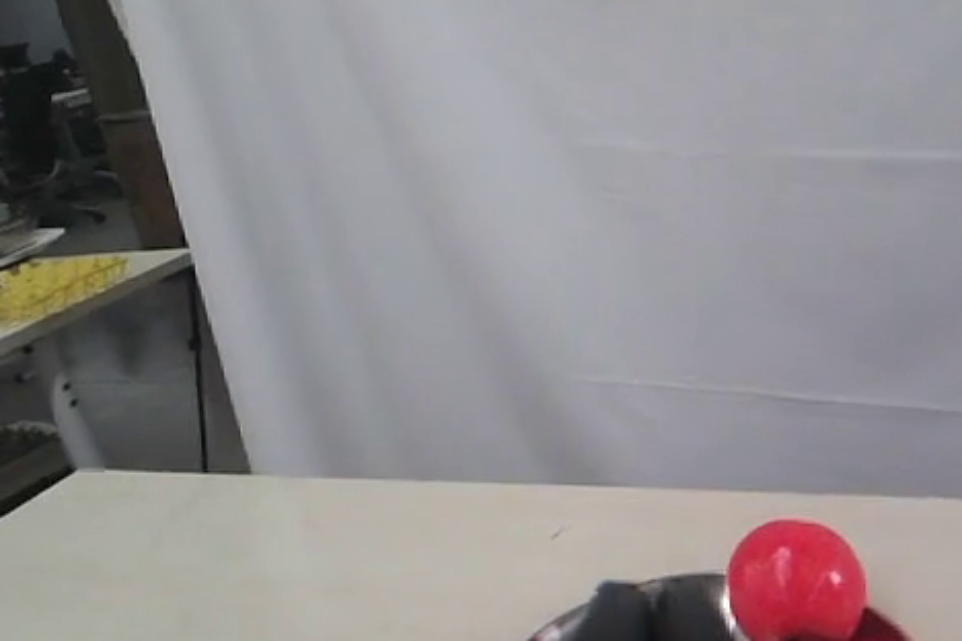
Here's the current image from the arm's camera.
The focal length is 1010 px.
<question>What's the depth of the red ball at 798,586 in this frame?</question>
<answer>About 22.6 in.</answer>
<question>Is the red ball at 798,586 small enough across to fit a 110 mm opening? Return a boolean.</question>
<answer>True</answer>
